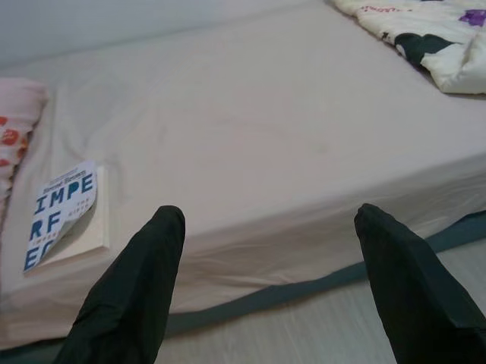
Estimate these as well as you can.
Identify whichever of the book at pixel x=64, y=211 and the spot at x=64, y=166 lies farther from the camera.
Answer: spot at x=64, y=166
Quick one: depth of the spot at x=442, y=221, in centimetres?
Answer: 67
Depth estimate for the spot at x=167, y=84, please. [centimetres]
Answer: 84
